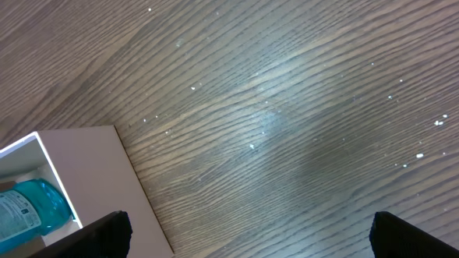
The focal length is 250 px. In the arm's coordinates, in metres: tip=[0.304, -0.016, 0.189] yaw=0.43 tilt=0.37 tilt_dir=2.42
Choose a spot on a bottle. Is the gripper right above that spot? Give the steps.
Bottle: at (35, 210)
Spot straight below the gripper: (275, 147)
Gap right in the image ≈ -0.292 m
Gap up in the image ≈ -0.083 m
Image right, in the arm's axes = (cos(yaw), sin(yaw)) = (cos(0.43), sin(0.43)) = (0.909, 0.417)
Image up, in the arm's axes = (-sin(yaw), cos(yaw)) = (-0.417, 0.909)
Move = gap right × image right + gap up × image up = -0.292 × (0.909, 0.417) + (-0.083) × (-0.417, 0.909) = (-0.231, -0.197) m
Goal = tip + move = (0.304, -0.016) + (-0.231, -0.197) = (0.073, -0.213) m
Length of the move = √((-0.231)² + (-0.197)²) = 0.304 m
Lined up (within 0.02 m)? 0.304 ≥ 0.02, so no
